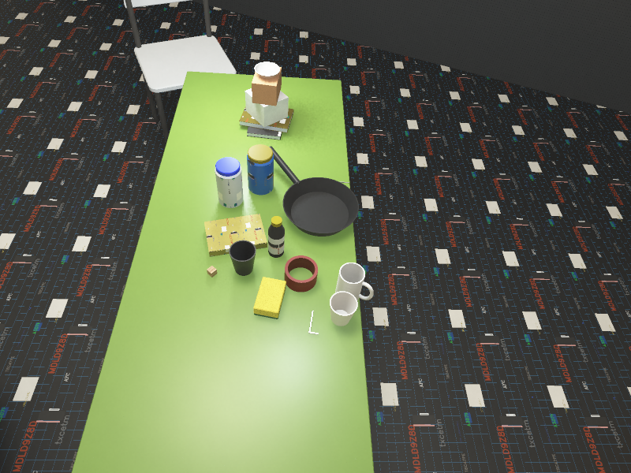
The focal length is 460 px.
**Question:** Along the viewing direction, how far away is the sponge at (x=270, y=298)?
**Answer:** 4.1 ft.

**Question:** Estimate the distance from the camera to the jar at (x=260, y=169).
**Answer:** 4.7 ft.

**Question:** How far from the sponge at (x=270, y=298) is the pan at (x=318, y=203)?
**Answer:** 1.3 ft.

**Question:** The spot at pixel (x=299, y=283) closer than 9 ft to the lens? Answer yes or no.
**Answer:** Yes.

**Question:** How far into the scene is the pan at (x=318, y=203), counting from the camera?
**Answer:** 5.0 ft.

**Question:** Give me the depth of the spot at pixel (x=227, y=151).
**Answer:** 5.4 ft.

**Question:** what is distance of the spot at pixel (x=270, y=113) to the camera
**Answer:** 5.5 ft.

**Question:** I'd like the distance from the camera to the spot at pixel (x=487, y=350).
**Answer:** 6.6 ft.

